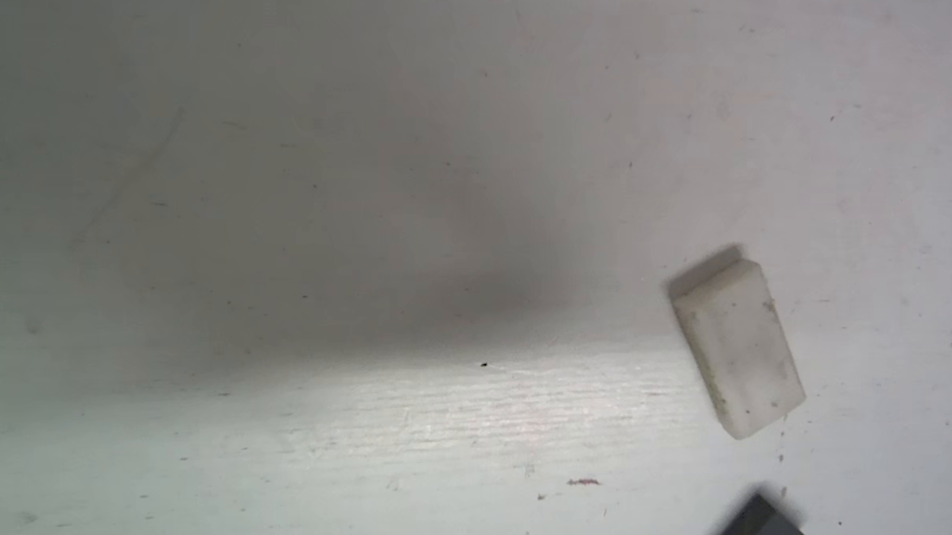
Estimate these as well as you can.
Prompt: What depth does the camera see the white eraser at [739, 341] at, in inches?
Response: 5.9 inches

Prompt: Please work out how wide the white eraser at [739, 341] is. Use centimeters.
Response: 2.6 centimeters

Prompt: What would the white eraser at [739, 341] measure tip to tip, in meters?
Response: 0.049 meters

